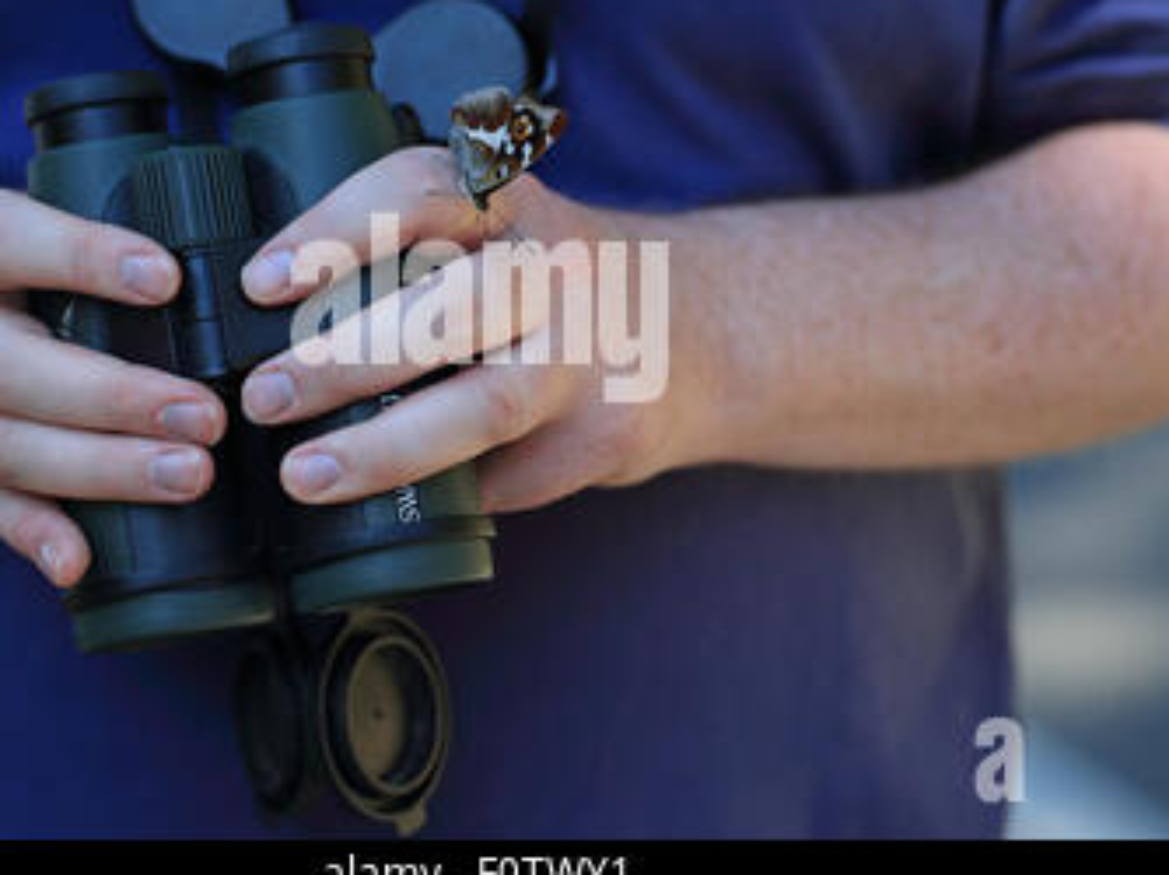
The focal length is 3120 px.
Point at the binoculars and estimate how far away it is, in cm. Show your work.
Position in the image: (250, 530)
Edges: (152, 75), (362, 810)
Apparent size = √((362 − 152)² + (810 − 75)²) = 764 px
Actual size ≈ 20.0 cm
Depth = focal length × actual size / apparent size = 3120 × 20.0 / 764 = 81.7 cm
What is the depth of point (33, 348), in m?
0.810
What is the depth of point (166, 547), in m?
0.808
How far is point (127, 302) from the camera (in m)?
0.804
